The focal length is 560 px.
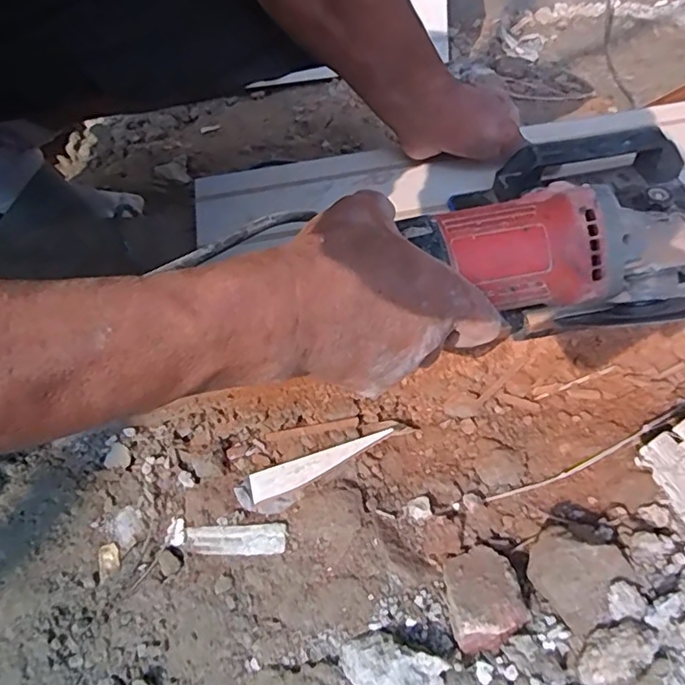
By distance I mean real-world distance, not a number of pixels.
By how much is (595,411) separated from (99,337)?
37.2 centimetres

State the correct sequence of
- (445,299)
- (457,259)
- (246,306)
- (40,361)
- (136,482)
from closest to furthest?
(40,361)
(246,306)
(445,299)
(457,259)
(136,482)

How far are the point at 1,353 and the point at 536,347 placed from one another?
0.396 metres

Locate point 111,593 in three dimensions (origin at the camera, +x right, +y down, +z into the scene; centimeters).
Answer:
(-16.1, 17.5, 38.9)

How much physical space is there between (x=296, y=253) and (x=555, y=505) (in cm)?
27.5

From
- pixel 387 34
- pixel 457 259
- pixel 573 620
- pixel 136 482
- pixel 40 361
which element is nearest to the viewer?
pixel 40 361

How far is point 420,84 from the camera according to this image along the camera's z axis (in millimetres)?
393

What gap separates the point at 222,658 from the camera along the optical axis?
352 millimetres

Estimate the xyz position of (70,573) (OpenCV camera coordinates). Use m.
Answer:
(-0.195, 0.165, 0.399)

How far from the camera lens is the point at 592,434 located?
417 mm

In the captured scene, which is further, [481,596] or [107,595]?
[107,595]

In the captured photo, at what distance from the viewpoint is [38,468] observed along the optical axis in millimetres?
433

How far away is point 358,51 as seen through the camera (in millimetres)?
371

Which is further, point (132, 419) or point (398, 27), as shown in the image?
point (132, 419)

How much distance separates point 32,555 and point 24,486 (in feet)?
0.178

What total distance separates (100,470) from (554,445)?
1.147 feet

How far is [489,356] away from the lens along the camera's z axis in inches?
18.37

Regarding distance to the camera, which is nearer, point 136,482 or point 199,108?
point 136,482

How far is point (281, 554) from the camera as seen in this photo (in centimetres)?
38.7

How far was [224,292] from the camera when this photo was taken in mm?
218

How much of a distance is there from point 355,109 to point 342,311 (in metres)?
0.597

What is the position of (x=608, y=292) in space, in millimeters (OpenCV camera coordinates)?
(146, -28, 306)

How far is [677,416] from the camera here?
413 mm
